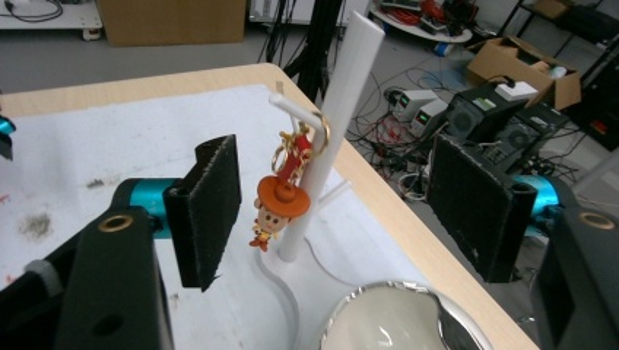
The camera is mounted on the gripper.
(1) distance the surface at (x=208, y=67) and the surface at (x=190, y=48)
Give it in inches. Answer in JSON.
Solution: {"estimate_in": 8.4}
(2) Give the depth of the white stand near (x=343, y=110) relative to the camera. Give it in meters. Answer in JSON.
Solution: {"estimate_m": 0.192}
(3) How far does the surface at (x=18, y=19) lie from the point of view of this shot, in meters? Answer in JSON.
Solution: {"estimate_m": 1.531}
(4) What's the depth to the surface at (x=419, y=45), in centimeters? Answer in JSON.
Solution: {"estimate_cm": 268.0}
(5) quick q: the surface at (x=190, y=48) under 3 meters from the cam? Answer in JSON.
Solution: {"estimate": true}
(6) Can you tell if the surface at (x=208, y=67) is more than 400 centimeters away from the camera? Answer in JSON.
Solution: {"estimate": false}
